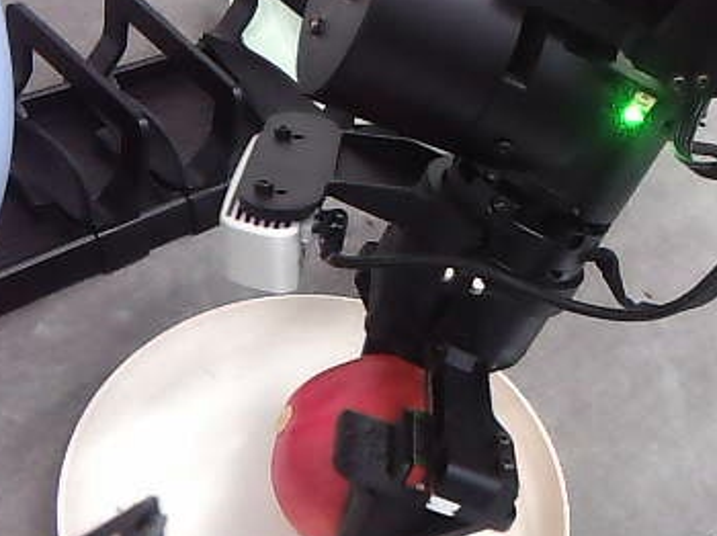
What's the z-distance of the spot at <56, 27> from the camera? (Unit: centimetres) 60.0 centimetres
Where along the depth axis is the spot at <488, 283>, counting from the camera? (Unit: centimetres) 30.1 centimetres
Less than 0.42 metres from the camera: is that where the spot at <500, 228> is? yes
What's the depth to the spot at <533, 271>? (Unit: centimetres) 29.8 centimetres
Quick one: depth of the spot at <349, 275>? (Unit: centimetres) 50.0 centimetres
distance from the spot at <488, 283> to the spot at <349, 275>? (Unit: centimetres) 20.4 centimetres
